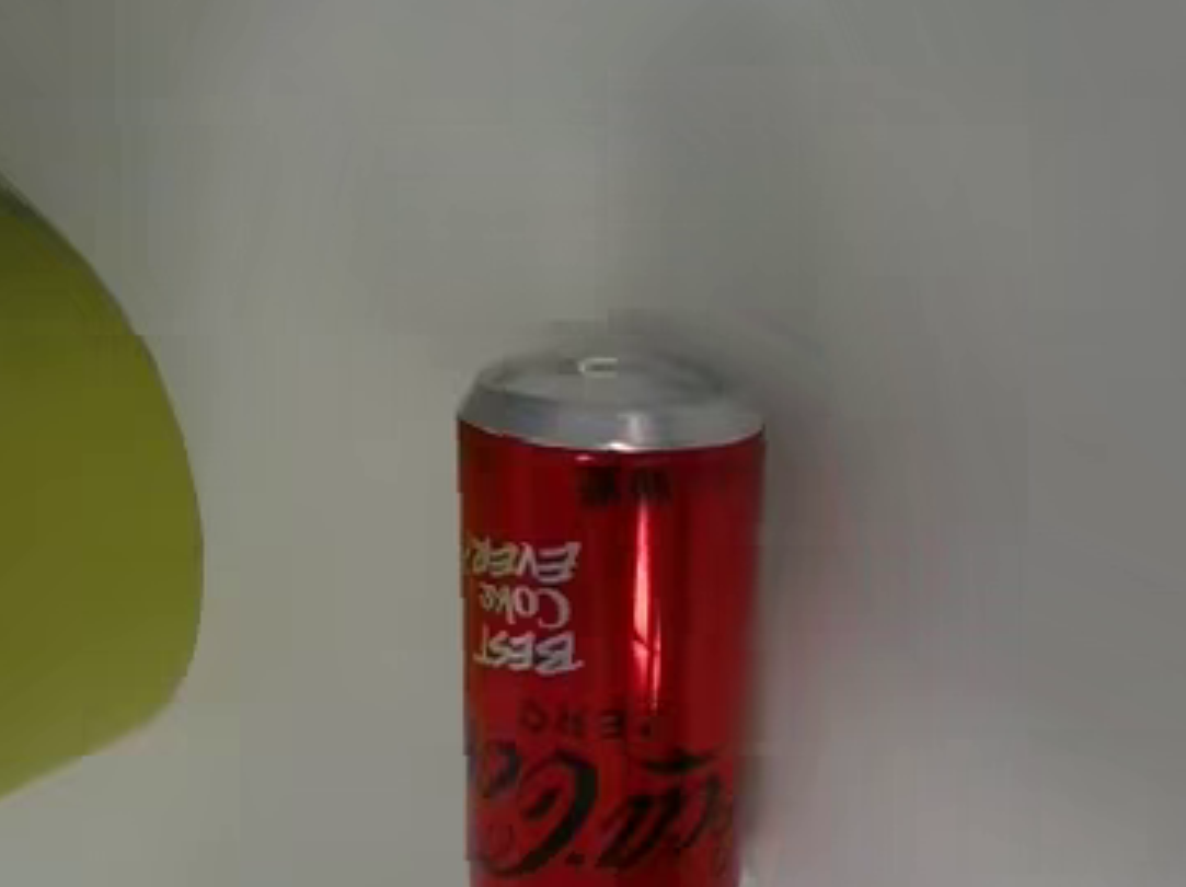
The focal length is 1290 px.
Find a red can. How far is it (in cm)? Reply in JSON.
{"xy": [609, 550], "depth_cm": 20.1}
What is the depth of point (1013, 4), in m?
0.19
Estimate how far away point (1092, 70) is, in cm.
19.0
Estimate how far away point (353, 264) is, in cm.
27.9
